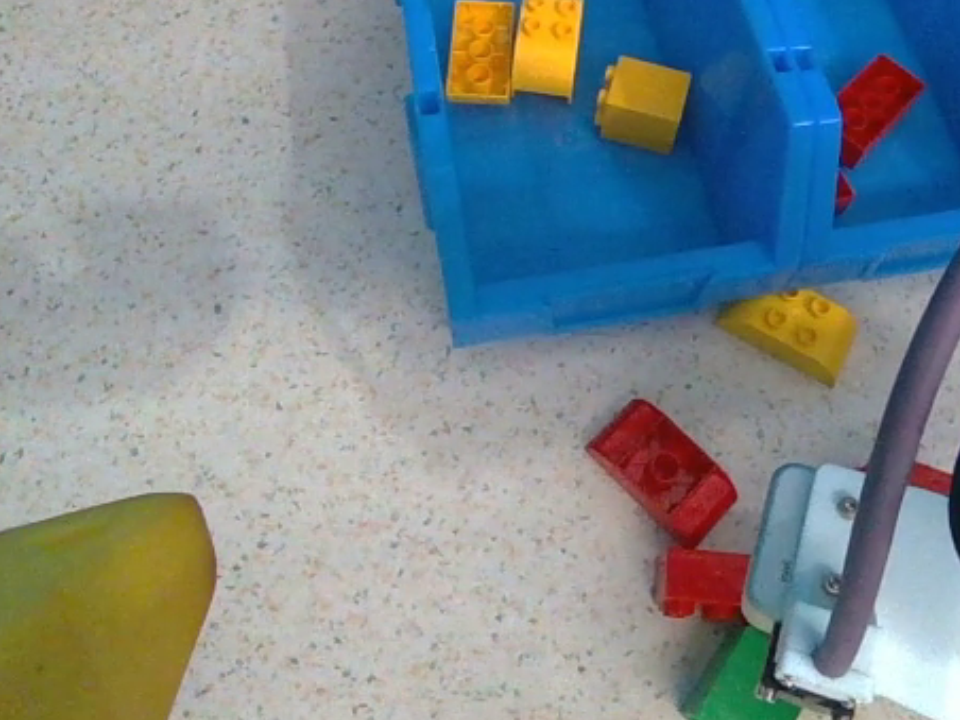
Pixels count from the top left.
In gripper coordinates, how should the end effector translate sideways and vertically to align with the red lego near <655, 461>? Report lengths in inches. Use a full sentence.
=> The in-plane displacement from the gripper axis to the red lego near <655, 461> amounts to 0.6 inches right and 6.8 inches down.
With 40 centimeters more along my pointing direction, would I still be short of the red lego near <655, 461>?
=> no
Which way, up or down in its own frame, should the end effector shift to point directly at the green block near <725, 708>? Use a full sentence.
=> In the gripper frame, the vertical direction toward the green block near <725, 708> is down.
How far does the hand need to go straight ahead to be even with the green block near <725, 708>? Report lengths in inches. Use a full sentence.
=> The green block near <725, 708> lies ahead of the gripper tips, along the gripper axis, by 4.8 inches.
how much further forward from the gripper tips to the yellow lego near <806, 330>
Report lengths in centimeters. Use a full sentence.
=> The along-axis distance from the fingertips to the yellow lego near <806, 330> works out to 25.8 centimeters.
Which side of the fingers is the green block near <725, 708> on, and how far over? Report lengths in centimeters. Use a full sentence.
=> Measured left/right from the fingertips, the green block near <725, 708> sits 4.0 centimeters right.
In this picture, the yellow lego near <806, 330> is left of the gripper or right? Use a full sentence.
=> To line up with the yellow lego near <806, 330>, the gripper must shift right.
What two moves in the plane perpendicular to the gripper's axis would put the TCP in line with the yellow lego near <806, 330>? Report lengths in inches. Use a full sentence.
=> The sideways and vertical offset from the gripper's axis to the yellow lego near <806, 330> is 3.4 inches right and 5.5 inches down.
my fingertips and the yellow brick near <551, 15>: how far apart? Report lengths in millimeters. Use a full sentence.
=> The yellow brick near <551, 15> lies roughly 368 millimeters from the fingertips.
